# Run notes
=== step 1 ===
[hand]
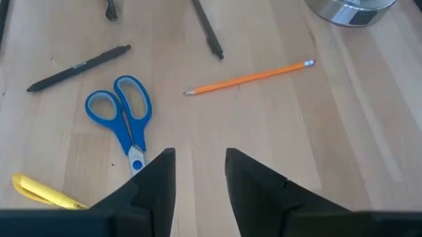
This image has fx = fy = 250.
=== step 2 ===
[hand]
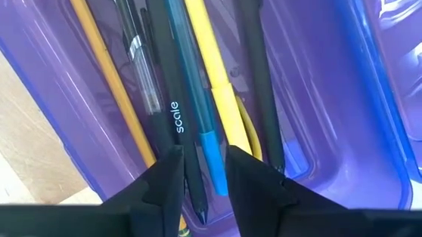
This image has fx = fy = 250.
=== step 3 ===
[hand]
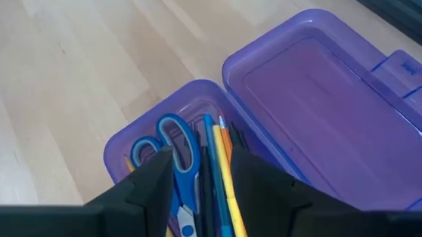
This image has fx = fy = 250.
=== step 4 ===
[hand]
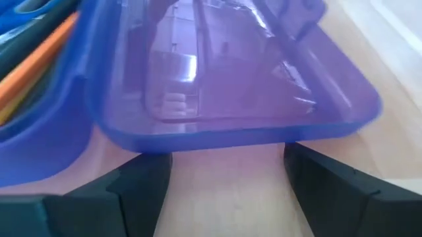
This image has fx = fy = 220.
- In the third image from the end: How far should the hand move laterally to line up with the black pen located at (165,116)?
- left 1.9 cm
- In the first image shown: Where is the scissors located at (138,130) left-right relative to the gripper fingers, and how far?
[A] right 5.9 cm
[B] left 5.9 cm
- [B] left 5.9 cm
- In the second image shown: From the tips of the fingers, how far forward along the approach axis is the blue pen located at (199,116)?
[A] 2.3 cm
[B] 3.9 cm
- [B] 3.9 cm
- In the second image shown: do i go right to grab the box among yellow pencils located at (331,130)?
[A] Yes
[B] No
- [A] Yes
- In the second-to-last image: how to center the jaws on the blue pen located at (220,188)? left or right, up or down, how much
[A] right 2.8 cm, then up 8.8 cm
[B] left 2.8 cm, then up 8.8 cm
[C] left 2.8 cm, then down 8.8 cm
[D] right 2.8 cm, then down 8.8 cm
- [D] right 2.8 cm, then down 8.8 cm
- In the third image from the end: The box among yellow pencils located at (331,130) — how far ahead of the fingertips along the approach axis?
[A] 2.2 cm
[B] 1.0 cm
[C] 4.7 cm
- [C] 4.7 cm
